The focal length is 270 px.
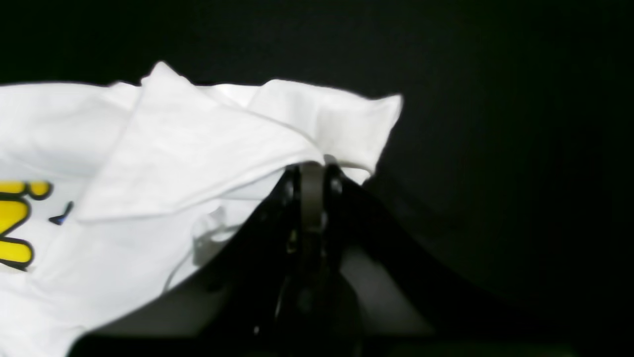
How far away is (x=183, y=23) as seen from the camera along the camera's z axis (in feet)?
0.671

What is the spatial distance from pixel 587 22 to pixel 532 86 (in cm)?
9.7

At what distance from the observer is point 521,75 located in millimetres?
244

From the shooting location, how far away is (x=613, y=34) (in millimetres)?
261

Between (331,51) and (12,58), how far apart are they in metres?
0.226

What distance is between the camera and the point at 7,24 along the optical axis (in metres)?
0.183

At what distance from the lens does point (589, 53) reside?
255 mm

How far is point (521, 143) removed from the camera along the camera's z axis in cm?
23.8

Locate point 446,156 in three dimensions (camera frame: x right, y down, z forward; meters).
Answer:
(0.108, -0.019, 0.230)

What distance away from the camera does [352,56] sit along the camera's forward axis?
22.6cm

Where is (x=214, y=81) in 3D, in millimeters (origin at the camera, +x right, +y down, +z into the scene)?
(-79, -74, 206)

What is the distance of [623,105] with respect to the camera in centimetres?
25.3

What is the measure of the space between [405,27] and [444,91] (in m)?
0.065

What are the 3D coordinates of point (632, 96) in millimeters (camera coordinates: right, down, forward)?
(304, -79, 256)

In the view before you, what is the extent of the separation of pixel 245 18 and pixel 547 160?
0.284 meters

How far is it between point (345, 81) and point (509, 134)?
0.152 meters

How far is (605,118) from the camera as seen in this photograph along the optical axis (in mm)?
249

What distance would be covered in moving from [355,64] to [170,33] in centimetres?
14.4
